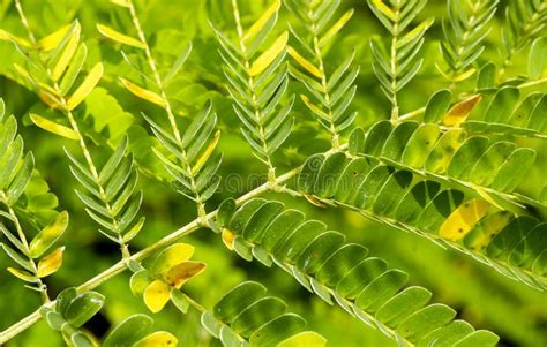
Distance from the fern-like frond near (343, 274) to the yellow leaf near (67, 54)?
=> 0.091 meters.
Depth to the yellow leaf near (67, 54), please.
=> 0.308 meters.
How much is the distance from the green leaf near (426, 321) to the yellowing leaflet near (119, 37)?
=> 0.111 meters.
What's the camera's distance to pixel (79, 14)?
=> 0.398 meters.
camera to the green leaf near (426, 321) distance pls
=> 0.288 meters.
